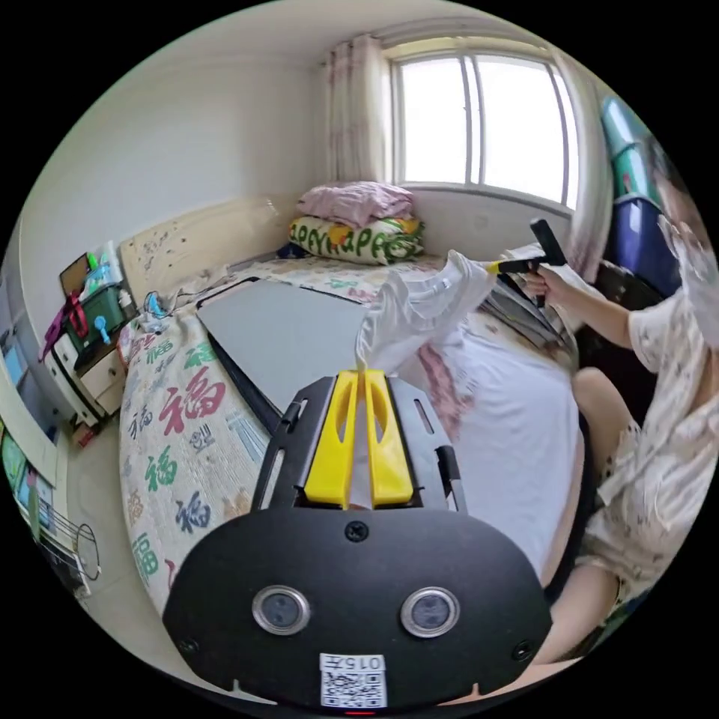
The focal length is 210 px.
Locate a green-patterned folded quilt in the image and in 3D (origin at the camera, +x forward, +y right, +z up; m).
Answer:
[352, 239], at (1.296, -0.073, 0.878)

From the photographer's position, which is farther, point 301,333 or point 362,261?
point 362,261

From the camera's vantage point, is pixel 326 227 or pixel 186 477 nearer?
pixel 186 477

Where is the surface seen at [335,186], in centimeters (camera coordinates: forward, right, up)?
(136.3, -22.5, 150.6)

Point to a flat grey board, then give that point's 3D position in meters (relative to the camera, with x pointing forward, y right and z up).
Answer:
(281, 338), at (0.647, -0.264, 0.093)

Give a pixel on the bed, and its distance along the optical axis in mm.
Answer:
(180,419), 429 mm

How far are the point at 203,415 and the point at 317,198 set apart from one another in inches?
67.57

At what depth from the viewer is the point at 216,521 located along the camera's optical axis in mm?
255

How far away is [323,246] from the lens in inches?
58.38

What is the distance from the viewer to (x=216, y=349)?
25.37 inches

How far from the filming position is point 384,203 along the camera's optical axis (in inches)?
45.73

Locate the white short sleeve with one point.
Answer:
(419, 308)

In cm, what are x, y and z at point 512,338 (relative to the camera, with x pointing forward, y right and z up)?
(63.8, 53.5, 10.0)

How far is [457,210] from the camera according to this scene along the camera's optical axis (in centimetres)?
123.1

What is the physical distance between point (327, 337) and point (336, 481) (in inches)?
23.28

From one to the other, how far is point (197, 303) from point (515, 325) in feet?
5.575

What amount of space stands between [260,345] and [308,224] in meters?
1.432

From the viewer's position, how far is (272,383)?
49.7cm

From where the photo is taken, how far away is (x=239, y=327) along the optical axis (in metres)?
0.734

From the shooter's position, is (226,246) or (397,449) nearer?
(397,449)

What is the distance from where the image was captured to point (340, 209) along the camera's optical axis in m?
1.240
